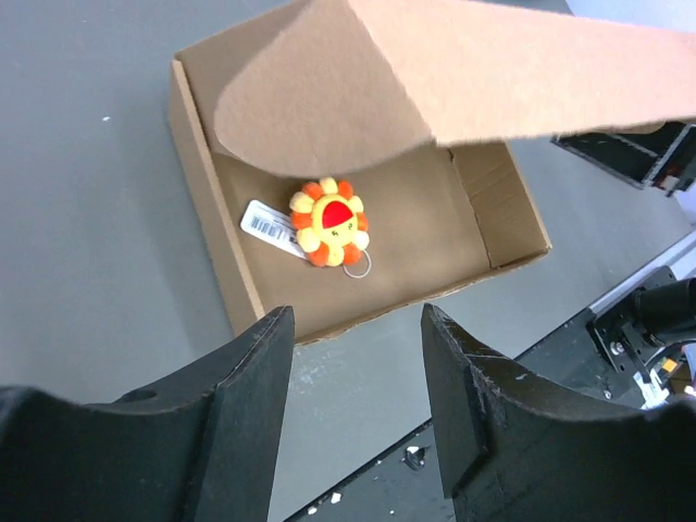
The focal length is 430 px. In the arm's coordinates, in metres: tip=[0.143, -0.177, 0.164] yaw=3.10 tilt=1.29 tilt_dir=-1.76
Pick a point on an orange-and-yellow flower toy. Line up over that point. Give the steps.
Orange-and-yellow flower toy: at (330, 223)
Going straight down, the gripper lands at: (251, 369)
Gap right in the image ≈ 0.042 m
Gap up in the image ≈ 0.104 m
Image right, in the arm's axes = (cos(yaw), sin(yaw)) = (cos(3.10), sin(3.10)) = (-0.999, 0.042)
Image up, in the arm's axes = (-sin(yaw), cos(yaw)) = (-0.042, -0.999)
Move = gap right · image right + gap up · image up = 0.042 · (-0.999, 0.042) + 0.104 · (-0.042, -0.999) = (-0.046, -0.102) m
Target = tip + move = (0.143, -0.177) + (-0.046, -0.102) = (0.097, -0.279) m
Length of the move = √((-0.046)² + (-0.102)²) = 0.112 m
Lined up before the move (within 0.02 m)? 0.112 ≥ 0.02, so no
